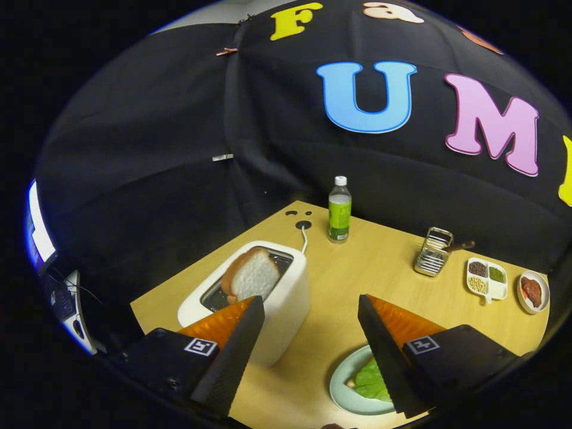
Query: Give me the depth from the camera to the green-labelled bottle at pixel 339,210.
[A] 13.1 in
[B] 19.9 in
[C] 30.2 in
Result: [B] 19.9 in
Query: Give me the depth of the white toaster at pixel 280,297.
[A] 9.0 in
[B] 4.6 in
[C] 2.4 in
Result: [A] 9.0 in
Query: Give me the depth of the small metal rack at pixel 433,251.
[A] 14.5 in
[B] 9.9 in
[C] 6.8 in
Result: [A] 14.5 in
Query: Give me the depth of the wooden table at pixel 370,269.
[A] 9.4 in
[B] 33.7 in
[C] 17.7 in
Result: [C] 17.7 in
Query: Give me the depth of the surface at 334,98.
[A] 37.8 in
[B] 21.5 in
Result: [B] 21.5 in
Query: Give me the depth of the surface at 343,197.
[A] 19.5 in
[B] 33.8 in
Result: [A] 19.5 in
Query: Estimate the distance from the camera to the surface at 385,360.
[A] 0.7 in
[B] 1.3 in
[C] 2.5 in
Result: [C] 2.5 in
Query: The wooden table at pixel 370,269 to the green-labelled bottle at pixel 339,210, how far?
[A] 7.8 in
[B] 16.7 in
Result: [A] 7.8 in
